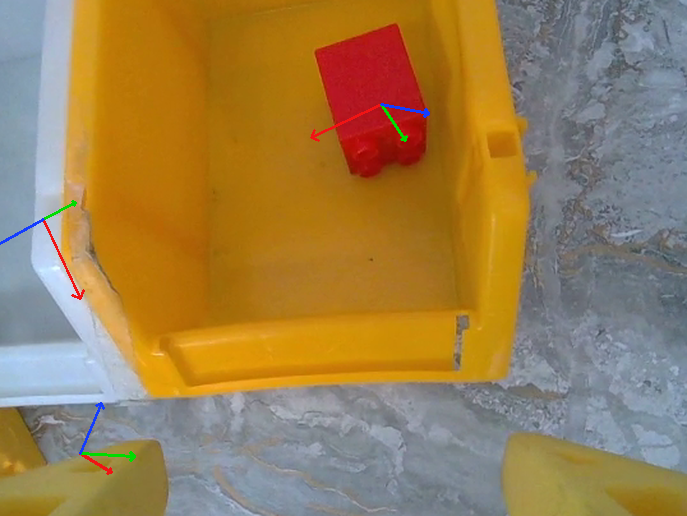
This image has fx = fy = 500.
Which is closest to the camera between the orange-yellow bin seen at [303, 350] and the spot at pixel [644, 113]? the orange-yellow bin seen at [303, 350]
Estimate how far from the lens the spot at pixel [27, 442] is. 0.200 m
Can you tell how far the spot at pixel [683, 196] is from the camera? 0.187 m
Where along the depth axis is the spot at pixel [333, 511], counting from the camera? 0.182 m
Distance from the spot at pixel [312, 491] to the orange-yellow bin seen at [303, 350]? 0.065 m
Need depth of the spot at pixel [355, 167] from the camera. 0.196 m
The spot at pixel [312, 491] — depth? 0.185 m
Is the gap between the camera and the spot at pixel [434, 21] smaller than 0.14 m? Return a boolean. false
